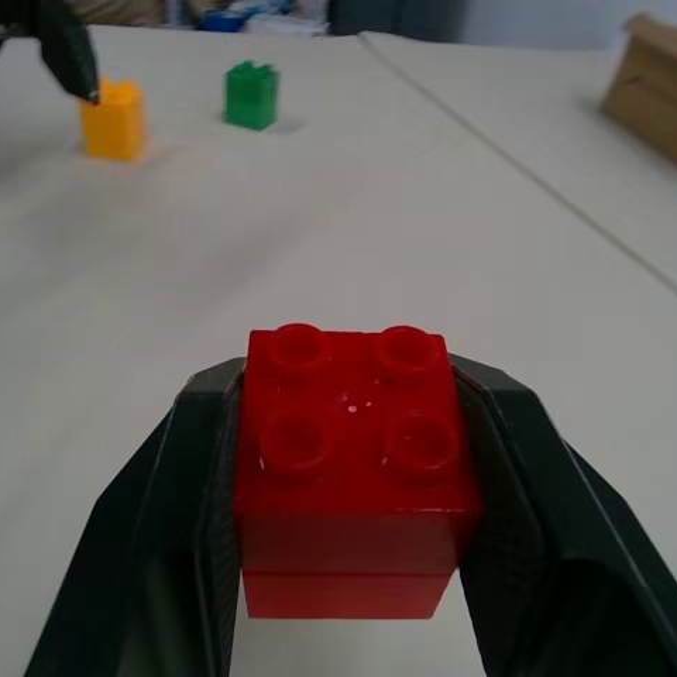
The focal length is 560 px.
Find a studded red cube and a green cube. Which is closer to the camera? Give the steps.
Studded red cube: pixel (347, 467), depth ≈ 7.2 cm
Green cube: pixel (251, 95), depth ≈ 41.0 cm
Comparison: 7.2 < 41.0
Answer: studded red cube
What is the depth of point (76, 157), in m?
0.36
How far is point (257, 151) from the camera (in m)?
0.40
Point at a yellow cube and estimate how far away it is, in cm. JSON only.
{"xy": [114, 119], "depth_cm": 33.5}
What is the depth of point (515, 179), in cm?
40.6
